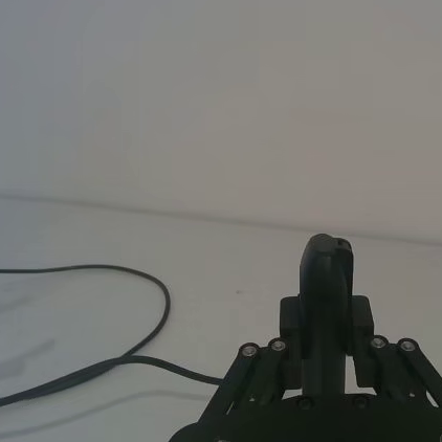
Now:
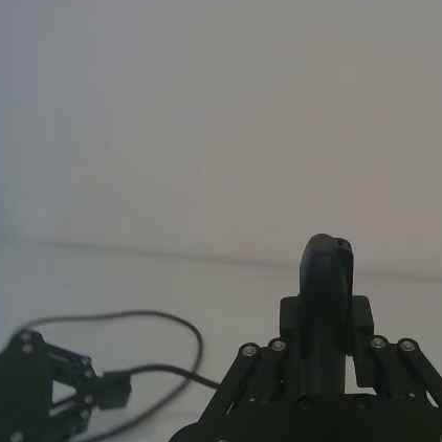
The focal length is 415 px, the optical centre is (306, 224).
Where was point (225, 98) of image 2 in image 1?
[197, 48]
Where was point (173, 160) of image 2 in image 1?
[140, 112]
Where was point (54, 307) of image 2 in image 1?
[10, 261]
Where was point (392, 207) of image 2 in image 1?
[364, 169]
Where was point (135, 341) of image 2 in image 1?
[98, 296]
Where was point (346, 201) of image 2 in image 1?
[319, 161]
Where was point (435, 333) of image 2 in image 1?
[402, 292]
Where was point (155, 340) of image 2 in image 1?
[120, 295]
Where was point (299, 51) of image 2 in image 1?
[277, 1]
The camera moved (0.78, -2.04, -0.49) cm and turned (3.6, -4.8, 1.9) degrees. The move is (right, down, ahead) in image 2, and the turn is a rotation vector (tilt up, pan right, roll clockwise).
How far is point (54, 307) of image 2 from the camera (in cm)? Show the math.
Match in image 1: (10, 261)
Lens distortion: too large to triangulate
Estimated depth ≈ 57.7 cm
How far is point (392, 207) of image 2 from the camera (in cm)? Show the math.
Match in image 1: (364, 169)
Lens distortion: small
Without the rotation = (364, 169) rotated by (-3.6, 4.8, -1.9) degrees = (398, 192)
Shift in y = 192 - 207 = -15 px
Pixels from centre = 192 - 224 = -32 px
Depth = (focal length × move down - pixels from centre × move ahead) / shift = (415 × (-2.04) - (-32) × (-0.49)) / (-15) = (-846.6 - 15.68) / (-15) = -862.28 / (-15) = 57.5 cm
